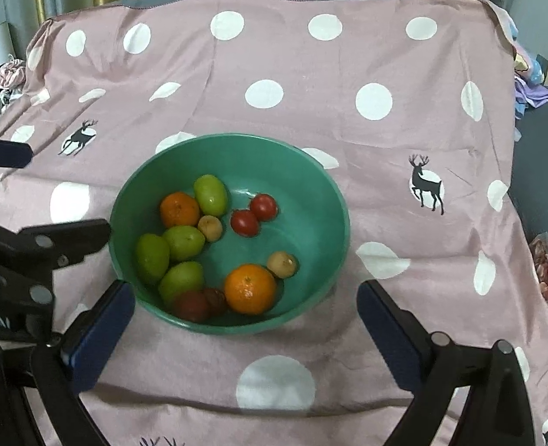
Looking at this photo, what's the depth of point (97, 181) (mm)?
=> The camera sees point (97, 181) at a depth of 302 mm.
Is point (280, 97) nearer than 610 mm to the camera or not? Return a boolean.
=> true
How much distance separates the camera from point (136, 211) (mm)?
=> Seen from the camera, point (136, 211) lies at a depth of 229 mm.
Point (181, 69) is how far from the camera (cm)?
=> The camera is separated from point (181, 69) by 44.9 cm.
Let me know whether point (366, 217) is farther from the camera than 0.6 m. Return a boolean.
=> false
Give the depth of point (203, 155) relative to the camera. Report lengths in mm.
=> In camera coordinates, point (203, 155) has a depth of 275 mm.
